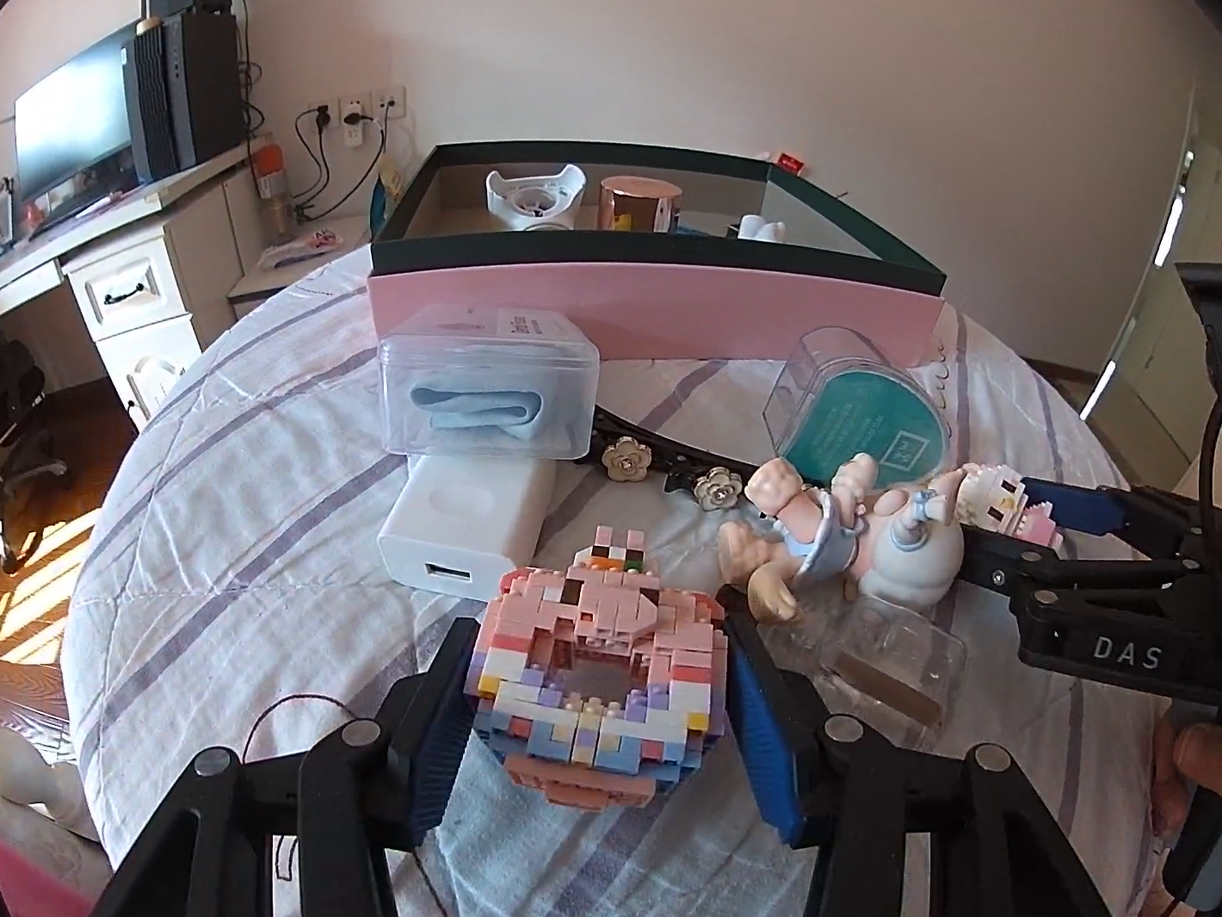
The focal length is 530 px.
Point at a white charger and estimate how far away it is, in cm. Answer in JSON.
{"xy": [471, 529], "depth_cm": 13.2}
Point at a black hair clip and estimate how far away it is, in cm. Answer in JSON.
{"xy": [669, 468], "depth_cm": 17.5}
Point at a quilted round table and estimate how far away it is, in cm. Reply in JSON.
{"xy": [221, 546], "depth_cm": 13.9}
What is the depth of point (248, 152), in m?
0.841
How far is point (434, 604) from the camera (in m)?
0.137
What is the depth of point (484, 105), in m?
1.015
